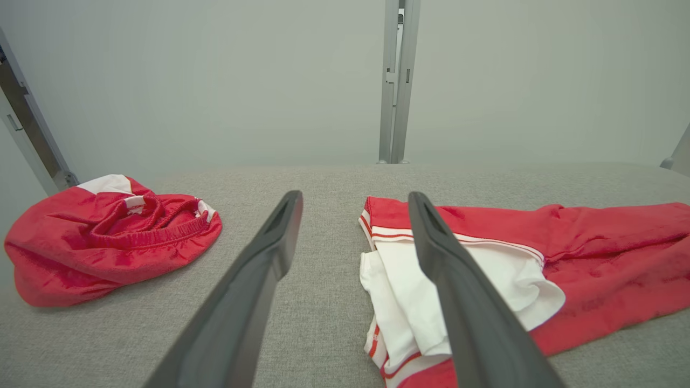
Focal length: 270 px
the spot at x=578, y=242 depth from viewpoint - 25.9 centimeters
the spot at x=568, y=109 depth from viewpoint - 74.5 centimeters
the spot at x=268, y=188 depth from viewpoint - 41.5 centimeters
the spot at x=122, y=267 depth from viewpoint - 23.1 centimeters
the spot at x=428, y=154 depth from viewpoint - 81.4 centimeters
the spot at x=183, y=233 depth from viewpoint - 28.4 centimeters
